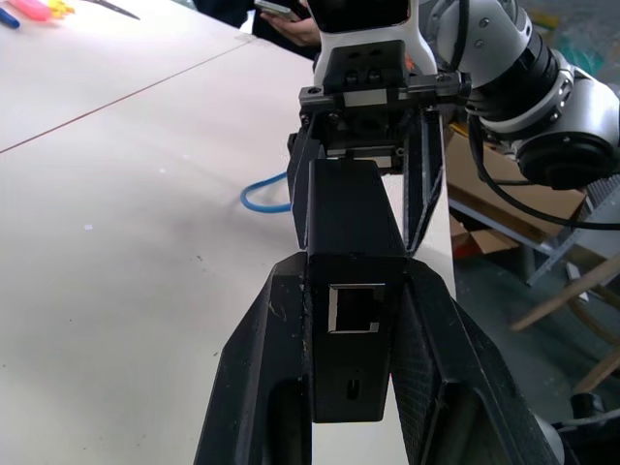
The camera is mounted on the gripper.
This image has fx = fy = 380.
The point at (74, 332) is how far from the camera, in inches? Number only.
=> 7.4
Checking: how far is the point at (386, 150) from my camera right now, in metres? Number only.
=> 0.172
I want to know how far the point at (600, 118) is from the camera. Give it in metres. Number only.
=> 0.245
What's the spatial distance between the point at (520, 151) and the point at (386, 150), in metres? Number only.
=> 0.152
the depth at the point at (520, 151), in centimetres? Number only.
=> 26.9
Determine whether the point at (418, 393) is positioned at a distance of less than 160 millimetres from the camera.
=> yes
